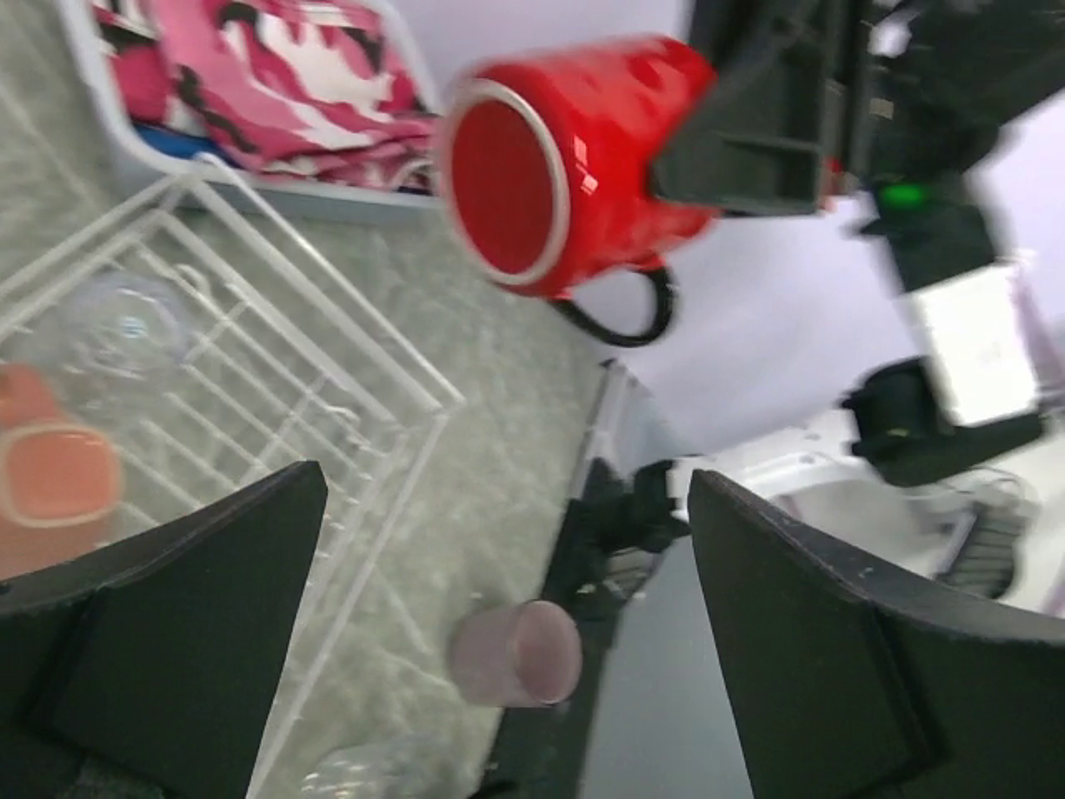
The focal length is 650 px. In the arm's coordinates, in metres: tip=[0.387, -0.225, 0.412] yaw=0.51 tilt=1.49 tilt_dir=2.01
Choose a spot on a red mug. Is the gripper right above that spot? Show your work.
Red mug: pixel (553, 133)
Where the gripper would land: (72, 683)
Error right in the image ~ -0.005 m (as if seen from straight overhead; perspective puts the point's pixel right of the landing spot)
Error up in the image ~ 0.105 m
Image right, in the arm's axes = (cos(yaw), sin(yaw)) = (cos(0.51), sin(0.51)) = (0.873, 0.488)
Image up, in the arm's axes = (-sin(yaw), cos(yaw)) = (-0.488, 0.873)
Move = error right * image right + error up * image up = -0.005 * (0.873, 0.488) + 0.105 * (-0.488, 0.873) = (-0.056, 0.089) m
Target = tip + move = (0.387, -0.225) + (-0.056, 0.089) = (0.331, -0.136) m
Distance to move = sqrt((-0.056)**2 + 0.089**2) = 0.105 m
Lined up (within 0.02 m)? 0.105 >= 0.02, so no
